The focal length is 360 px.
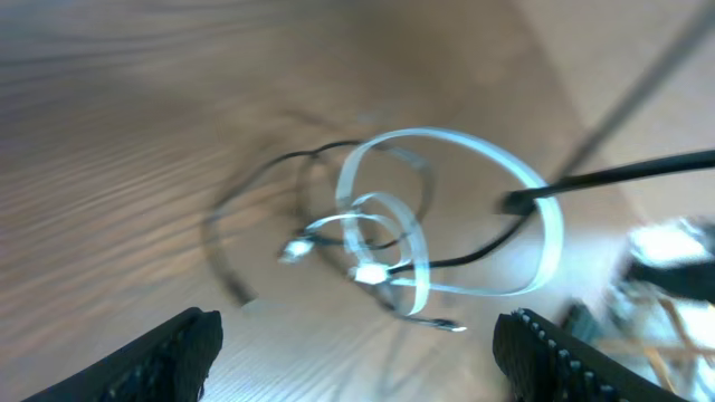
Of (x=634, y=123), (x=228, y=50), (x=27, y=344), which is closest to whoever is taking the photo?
(x=27, y=344)

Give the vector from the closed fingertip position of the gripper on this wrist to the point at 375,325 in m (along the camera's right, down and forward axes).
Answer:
(0.018, 0.105, 0.311)

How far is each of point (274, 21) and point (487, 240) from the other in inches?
16.16

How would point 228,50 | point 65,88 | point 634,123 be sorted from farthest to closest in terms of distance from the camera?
1. point 634,123
2. point 228,50
3. point 65,88

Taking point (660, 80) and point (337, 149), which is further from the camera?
point (660, 80)

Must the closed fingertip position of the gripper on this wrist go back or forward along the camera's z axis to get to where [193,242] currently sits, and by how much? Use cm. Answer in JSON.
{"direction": "forward", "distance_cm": 23.5}

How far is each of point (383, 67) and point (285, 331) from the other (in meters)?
0.367

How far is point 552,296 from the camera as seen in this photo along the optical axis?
22.83 inches

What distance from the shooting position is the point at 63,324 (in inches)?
10.67

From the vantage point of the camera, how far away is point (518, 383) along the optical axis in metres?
0.092

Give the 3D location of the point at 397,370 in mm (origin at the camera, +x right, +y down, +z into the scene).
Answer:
(41, 190, 407)

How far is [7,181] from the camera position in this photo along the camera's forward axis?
0.899ft

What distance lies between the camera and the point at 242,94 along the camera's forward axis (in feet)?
1.281

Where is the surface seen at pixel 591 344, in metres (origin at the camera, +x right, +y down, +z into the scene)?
(0.367, 0.227, 0.570)

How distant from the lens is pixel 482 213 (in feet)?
1.769

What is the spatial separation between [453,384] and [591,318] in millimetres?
305

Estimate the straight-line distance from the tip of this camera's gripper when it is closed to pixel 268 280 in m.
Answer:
0.280

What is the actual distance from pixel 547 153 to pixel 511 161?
0.413ft

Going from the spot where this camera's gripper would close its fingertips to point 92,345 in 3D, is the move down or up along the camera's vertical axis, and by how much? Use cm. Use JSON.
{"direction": "down", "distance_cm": 7.7}

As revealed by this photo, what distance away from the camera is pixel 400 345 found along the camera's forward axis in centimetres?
41.6

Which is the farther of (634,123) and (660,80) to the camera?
(634,123)

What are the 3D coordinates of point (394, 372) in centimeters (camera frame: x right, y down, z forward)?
(3.9, 19.1, 40.4)

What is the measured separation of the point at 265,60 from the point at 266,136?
0.094 meters

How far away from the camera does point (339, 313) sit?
1.270 feet

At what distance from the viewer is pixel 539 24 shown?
2.476ft

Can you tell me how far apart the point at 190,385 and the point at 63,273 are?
0.269 metres
